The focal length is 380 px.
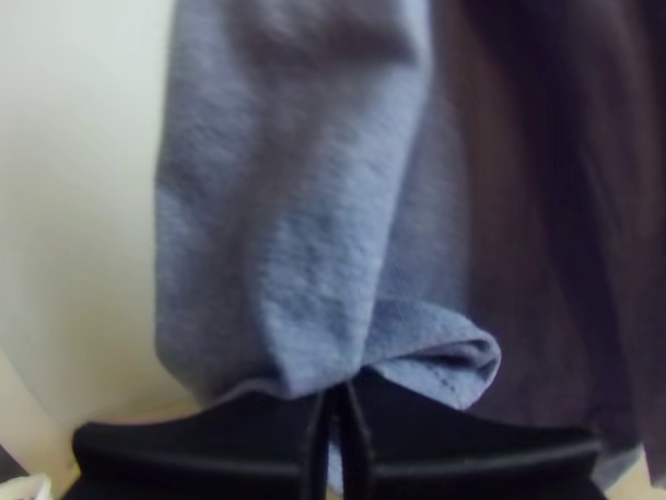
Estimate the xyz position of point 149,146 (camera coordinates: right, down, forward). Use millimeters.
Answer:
(-283, -164, 521)

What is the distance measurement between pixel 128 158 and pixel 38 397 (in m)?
0.719

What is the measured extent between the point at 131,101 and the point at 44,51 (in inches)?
9.45

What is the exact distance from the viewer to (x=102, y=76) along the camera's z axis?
478 mm

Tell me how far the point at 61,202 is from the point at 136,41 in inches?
12.16

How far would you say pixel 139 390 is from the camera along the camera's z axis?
0.681m

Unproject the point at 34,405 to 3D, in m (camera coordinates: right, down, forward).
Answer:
(-0.823, 0.409, 0.727)

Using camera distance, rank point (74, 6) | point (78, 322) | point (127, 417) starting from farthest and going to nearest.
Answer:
1. point (127, 417)
2. point (78, 322)
3. point (74, 6)

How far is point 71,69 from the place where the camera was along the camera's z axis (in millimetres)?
470

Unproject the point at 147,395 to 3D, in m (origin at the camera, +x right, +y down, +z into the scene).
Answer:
(-0.395, 0.302, 0.686)

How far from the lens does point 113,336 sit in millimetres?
635

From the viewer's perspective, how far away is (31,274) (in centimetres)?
59.1

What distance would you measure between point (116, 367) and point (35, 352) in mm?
253

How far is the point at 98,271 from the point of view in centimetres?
58.9

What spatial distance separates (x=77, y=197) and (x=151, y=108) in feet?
0.690

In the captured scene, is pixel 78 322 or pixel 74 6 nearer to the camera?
pixel 74 6

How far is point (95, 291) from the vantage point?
1.976 ft

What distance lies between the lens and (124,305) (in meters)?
0.612

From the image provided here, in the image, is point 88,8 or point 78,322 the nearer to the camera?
point 88,8

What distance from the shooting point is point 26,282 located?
598 millimetres

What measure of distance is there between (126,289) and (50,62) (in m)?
0.444

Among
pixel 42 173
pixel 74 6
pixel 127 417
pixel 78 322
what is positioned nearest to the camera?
pixel 74 6

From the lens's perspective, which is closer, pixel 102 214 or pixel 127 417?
pixel 102 214
